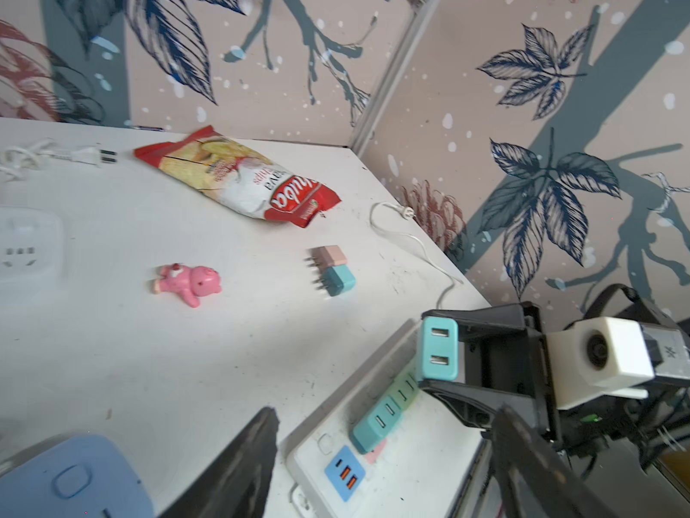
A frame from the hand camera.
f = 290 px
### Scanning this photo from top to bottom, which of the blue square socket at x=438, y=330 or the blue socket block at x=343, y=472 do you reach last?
the blue socket block

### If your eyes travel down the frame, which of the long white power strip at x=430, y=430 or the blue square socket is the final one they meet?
the long white power strip

